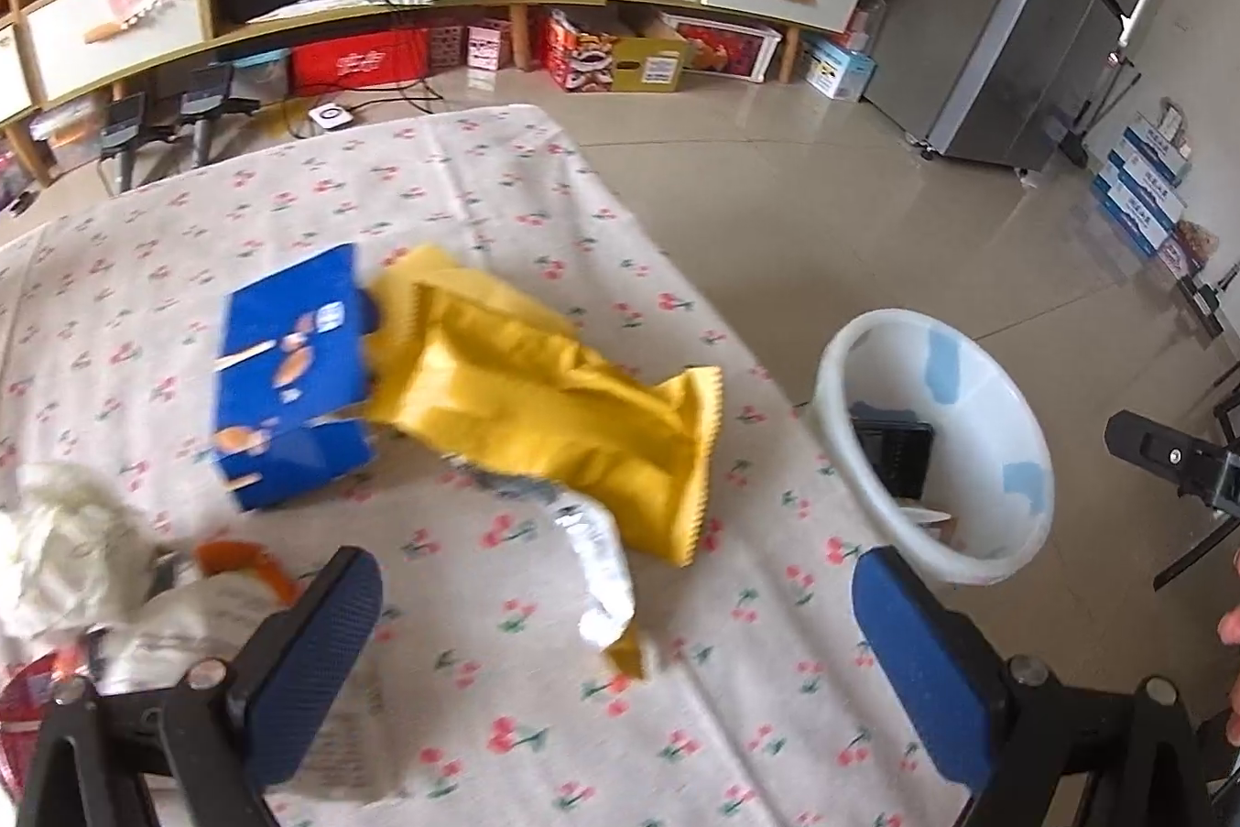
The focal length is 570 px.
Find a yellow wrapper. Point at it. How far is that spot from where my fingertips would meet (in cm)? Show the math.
Where the fingertips would meet: pixel (614, 541), depth ≈ 13.1 cm
Yellow wrapper: pixel (498, 391), depth ≈ 18.2 cm
Forward = object depth − fingertip depth = 18.2 − 13.1 = 5.1 cm
Right of the fingertips ≈ -3.8 cm
Down from the fingertips ≈ -3.6 cm
Total distance = √(forward² + right² + down²) = √(5.1² + (-3.8)² + (-3.6)²) = 7.3 cm
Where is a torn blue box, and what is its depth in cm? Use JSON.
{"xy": [289, 370], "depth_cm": 18.9}
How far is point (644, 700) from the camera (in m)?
0.175
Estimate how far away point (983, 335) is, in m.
0.897
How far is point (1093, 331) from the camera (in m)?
1.071
